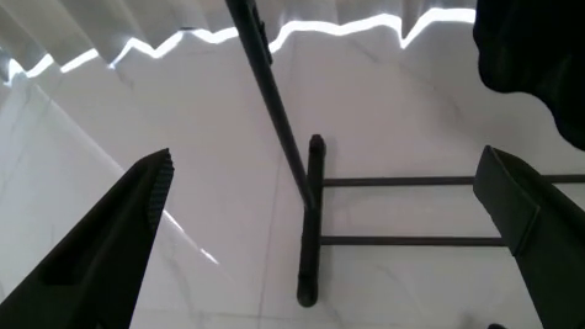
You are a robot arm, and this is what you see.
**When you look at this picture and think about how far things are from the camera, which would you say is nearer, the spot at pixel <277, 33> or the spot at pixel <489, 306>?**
the spot at pixel <489, 306>

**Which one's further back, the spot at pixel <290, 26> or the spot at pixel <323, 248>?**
the spot at pixel <290, 26>

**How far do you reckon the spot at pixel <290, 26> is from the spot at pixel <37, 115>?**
31.9 in

